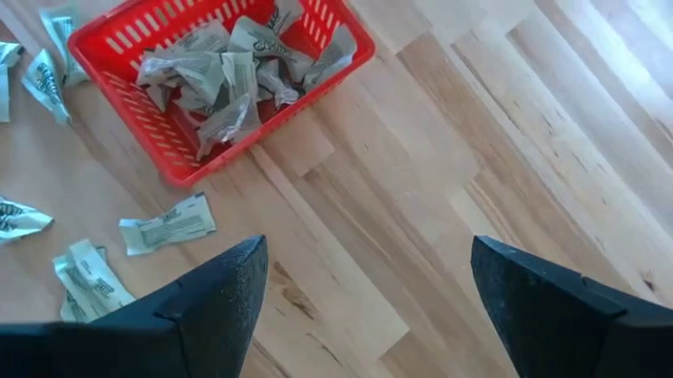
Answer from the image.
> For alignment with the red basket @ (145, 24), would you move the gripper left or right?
Left
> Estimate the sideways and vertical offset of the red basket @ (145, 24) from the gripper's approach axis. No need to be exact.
Left by 0.14 m, then up by 0.08 m
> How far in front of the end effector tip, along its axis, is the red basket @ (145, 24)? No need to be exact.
0.15 m
